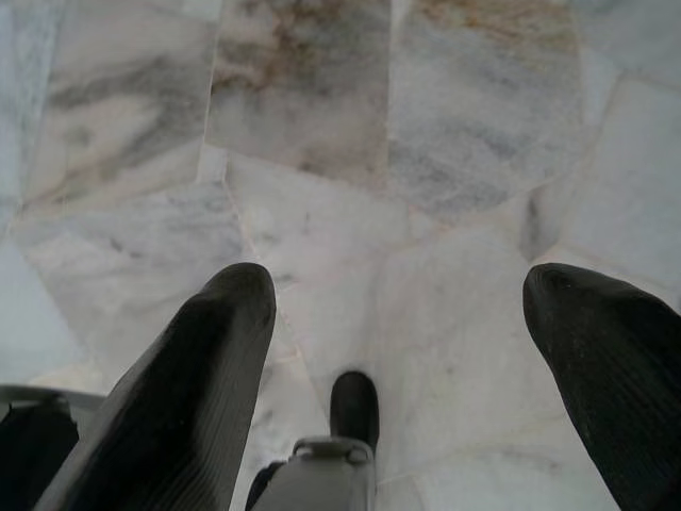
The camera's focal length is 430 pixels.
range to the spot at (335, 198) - 0.71 m
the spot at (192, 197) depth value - 0.73 m
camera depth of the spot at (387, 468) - 0.64 m
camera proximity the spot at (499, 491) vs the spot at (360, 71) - the spot at (499, 491)
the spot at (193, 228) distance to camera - 0.72 m
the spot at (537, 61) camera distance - 0.74 m
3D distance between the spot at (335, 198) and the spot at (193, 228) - 0.25 m
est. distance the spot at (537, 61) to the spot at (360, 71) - 0.31 m
